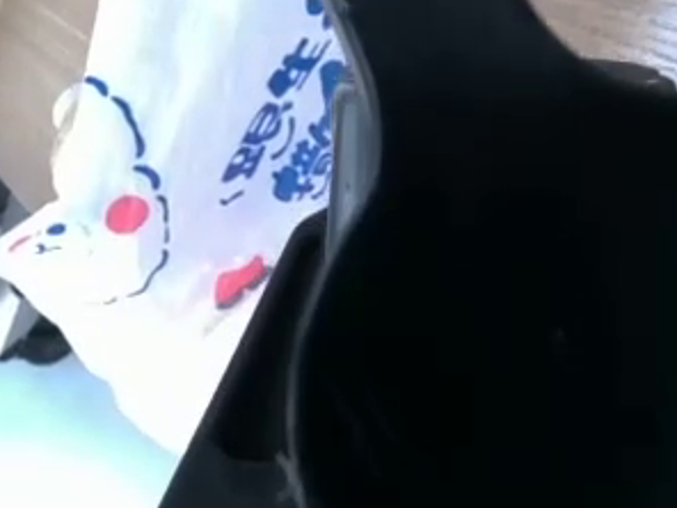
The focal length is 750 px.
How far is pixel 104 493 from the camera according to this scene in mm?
1693

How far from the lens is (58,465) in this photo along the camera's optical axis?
6.032 feet

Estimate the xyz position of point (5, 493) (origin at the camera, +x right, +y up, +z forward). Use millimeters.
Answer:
(-855, -619, 1986)

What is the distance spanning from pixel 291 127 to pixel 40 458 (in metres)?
1.882

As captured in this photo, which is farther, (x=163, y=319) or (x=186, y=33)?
(x=163, y=319)

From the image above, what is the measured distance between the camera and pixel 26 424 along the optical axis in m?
1.991

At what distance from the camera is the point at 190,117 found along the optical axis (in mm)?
236

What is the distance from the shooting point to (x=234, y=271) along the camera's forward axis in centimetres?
27.8

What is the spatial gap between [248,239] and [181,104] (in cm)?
5.9

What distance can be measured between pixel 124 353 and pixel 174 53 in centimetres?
12.8

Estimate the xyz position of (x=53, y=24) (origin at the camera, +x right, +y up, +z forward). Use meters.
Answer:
(-0.208, 0.170, 0.569)

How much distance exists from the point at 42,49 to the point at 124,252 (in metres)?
0.386

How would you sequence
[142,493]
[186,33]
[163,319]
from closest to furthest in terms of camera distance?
[186,33], [163,319], [142,493]

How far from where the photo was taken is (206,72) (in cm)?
23.0

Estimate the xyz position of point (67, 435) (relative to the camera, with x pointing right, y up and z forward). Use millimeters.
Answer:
(-647, -437, 1842)

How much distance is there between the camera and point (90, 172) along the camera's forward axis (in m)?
0.230

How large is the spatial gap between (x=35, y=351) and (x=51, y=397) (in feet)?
0.481

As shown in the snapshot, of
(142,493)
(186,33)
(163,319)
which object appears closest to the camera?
(186,33)

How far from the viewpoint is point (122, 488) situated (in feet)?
5.410

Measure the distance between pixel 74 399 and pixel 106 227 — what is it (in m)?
1.745

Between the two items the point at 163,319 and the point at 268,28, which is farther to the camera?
the point at 163,319

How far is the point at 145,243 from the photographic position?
25.3 cm

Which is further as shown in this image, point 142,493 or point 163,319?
point 142,493
